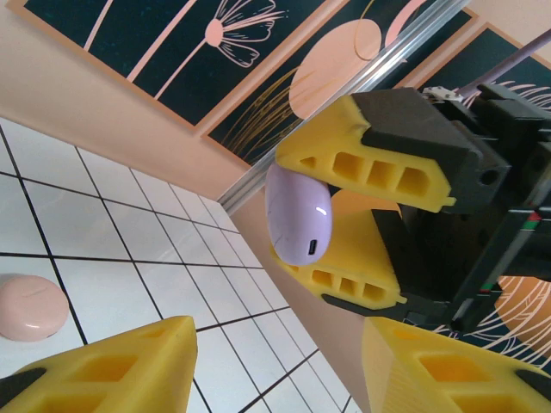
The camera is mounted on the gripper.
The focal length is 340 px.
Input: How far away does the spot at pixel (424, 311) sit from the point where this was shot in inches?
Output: That's 6.0 inches.
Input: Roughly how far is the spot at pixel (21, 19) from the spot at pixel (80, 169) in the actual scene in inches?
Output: My estimate is 6.7 inches.
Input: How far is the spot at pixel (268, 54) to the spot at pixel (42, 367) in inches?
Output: Around 24.1 inches.
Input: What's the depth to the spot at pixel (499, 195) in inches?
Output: 4.9 inches, roughly.
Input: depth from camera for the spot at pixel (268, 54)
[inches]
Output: Looks like 23.5 inches.
